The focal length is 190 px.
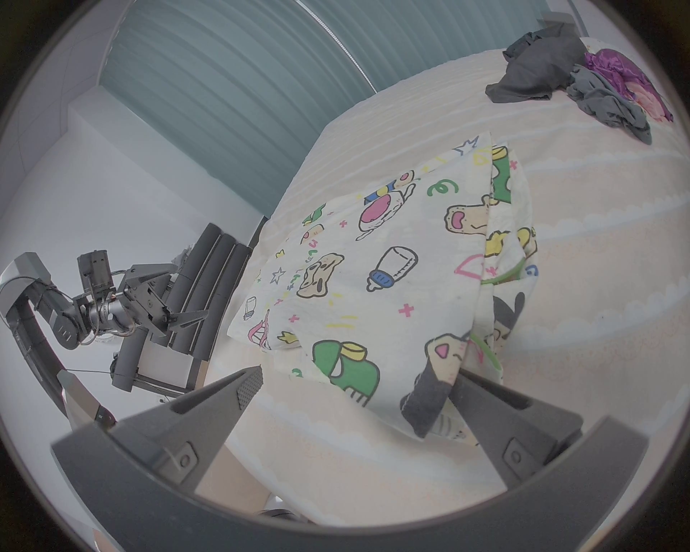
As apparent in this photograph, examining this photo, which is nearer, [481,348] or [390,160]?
[481,348]

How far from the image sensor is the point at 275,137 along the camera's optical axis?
1319 mm

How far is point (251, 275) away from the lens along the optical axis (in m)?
0.392

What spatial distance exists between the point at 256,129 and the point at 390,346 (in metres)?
1.888

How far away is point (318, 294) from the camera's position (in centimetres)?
14.2

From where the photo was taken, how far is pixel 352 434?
0.109 metres

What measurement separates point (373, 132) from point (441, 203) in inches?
17.12

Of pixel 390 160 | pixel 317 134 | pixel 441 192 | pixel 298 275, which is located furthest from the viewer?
pixel 317 134

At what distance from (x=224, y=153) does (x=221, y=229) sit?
0.750 metres

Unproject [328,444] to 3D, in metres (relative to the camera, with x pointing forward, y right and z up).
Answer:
(0.113, -0.012, -0.130)

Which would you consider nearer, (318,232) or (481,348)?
(481,348)

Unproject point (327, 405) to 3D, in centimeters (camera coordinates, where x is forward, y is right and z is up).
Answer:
(13.3, -1.4, -10.5)

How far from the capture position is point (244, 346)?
25.7cm

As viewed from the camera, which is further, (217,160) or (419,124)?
(217,160)

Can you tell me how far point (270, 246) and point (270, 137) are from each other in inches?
60.27

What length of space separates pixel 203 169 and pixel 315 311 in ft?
7.477

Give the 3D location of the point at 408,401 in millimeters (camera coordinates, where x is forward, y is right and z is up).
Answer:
(74, 30, -58)

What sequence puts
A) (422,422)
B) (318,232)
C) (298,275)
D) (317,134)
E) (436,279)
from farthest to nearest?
(317,134), (318,232), (298,275), (436,279), (422,422)

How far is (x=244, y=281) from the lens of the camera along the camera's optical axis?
40.3cm

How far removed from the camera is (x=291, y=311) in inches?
5.77

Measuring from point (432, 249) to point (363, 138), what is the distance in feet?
1.517

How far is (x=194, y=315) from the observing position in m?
0.247

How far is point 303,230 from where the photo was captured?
23.2 centimetres
